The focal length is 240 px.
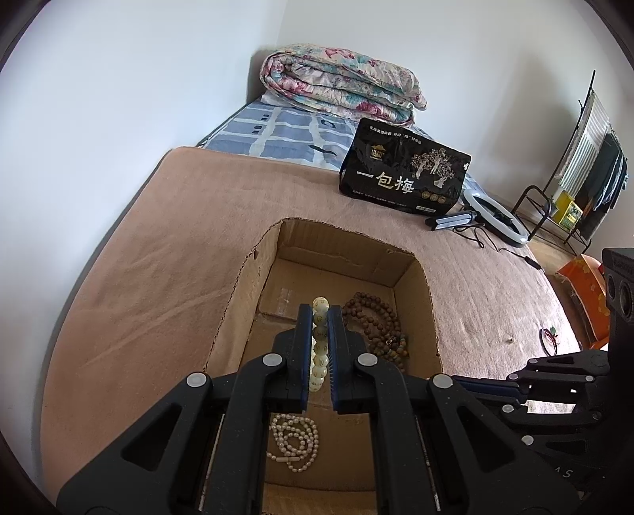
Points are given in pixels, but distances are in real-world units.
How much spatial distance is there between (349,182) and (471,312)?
0.996 ft

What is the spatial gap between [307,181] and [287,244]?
20.5cm

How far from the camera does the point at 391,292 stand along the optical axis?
293 millimetres

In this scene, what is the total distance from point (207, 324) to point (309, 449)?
149mm

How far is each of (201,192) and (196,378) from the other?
0.347m

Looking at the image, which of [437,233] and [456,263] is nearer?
[456,263]

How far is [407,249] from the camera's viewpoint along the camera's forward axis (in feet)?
1.232

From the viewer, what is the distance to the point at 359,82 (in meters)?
0.853

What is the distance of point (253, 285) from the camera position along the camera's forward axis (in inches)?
8.88

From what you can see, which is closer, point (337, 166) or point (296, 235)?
point (296, 235)

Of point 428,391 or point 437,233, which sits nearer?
point 428,391

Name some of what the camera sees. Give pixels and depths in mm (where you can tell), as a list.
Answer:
- brown wooden bead necklace (377, 325)
- open cardboard box (244, 300): 202 mm
- pale green bead bracelet (319, 349)
- folded floral quilt (340, 79): 847 mm
- white pearl necklace (295, 440)
- black snack bag (403, 170): 406 mm

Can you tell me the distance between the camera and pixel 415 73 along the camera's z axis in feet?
3.790

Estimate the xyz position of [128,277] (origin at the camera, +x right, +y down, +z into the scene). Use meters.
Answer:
(-0.216, 0.032, 0.218)

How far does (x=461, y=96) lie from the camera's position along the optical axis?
3.999 feet

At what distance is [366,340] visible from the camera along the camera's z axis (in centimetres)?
23.4

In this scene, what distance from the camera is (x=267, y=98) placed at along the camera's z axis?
2.889ft

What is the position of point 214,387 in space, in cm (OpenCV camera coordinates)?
(-3.5, 4.7, 6.8)
